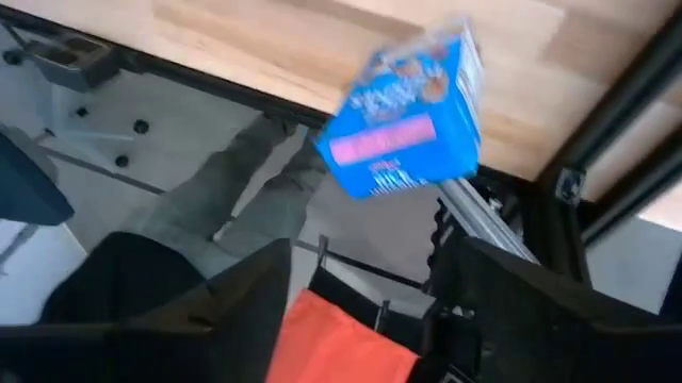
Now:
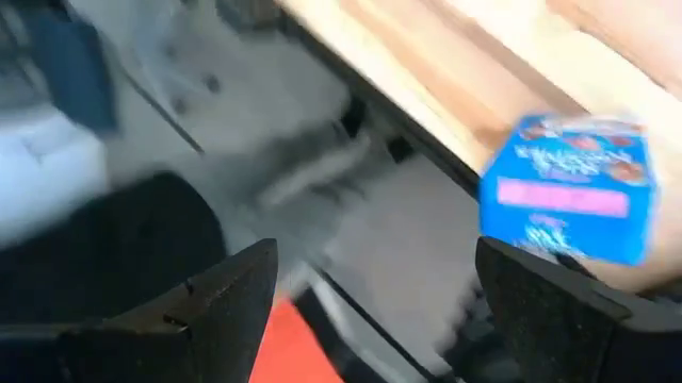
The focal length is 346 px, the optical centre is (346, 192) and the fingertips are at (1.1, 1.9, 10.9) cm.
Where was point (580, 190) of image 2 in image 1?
[394, 128]
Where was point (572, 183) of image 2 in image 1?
[390, 121]
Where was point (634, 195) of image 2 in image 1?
[436, 114]
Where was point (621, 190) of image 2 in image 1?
[427, 113]
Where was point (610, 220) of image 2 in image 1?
[428, 145]
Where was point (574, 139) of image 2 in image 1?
[403, 67]
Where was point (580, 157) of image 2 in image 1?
[403, 86]
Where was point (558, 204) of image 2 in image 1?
[382, 148]
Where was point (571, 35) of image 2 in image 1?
out of view
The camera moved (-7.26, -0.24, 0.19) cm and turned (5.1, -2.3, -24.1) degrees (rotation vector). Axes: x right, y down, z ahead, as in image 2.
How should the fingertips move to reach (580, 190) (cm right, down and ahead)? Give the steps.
Match in image 1: (394, 128)
Lens distortion: small
With the camera's turn undone = (394, 128) rotated by (-5.1, 2.3, 24.1) degrees = (423, 186)
Disparity in x = 423 - 580 = -157 px
Pixels from centre = 423 - 346 = 77 px
Depth = (focal length * move right - pixels from centre * move ahead) / disparity = (346 * (-7.26) - 77 * 0.19) / (-157) = (-2511.96 - 14.63) / (-157) = -2526.59 / (-157) = 16.1 cm
Right of the camera = (x - centre x) * depth / focal length = (580 - 346) * 16.1 / 346 = 10.9 cm
Down from the camera = (y - centre y) * depth / focal length = (190 - 192) * 16.1 / 346 = -0.1 cm
Offset = (right, down, depth) - fingertips = (10.9, -0.1, 16.1) - (1.1, 1.9, 10.9) = (9.8, -2.0, 5.2) cm
Is that point where the fingertips would close? no
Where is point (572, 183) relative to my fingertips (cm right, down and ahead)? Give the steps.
Match in image 1: (390, 121)
Lens distortion: small
With the camera's turn undone = (390, 121) rotated by (-5.1, 2.3, 24.1) degrees = (422, 178)
Disparity in x = 422 - 572 = -150 px
Pixels from centre = 422 - 346 = 76 px
Depth = (focal length * move right - pixels from centre * move ahead) / disparity = (346 * (-7.26) - 76 * 0.19) / (-150) = (-2511.96 - 14.44) / (-150) = -2526.4 / (-150) = 16.8 cm
Right of the camera = (x - centre x) * depth / focal length = (572 - 346) * 16.8 / 346 = 11.0 cm
Down from the camera = (y - centre y) * depth / focal length = (183 - 192) * 16.8 / 346 = -0.4 cm
Offset = (right, down, depth) - fingertips = (11.0, -0.4, 16.8) - (1.1, 1.9, 10.9) = (9.9, -2.3, 5.9) cm
Is that point where the fingertips would close? no
